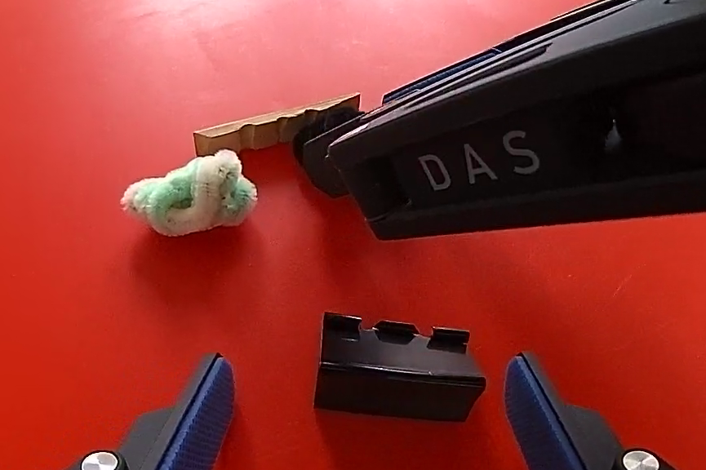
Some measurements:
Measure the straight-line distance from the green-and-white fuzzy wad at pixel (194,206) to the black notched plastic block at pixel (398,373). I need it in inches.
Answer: 2.9
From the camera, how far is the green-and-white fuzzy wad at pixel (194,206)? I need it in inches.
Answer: 5.4
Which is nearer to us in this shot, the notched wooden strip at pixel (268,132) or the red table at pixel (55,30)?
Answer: notched wooden strip
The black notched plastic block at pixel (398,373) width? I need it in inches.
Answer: 1.0
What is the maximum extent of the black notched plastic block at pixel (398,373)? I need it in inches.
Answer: 1.6
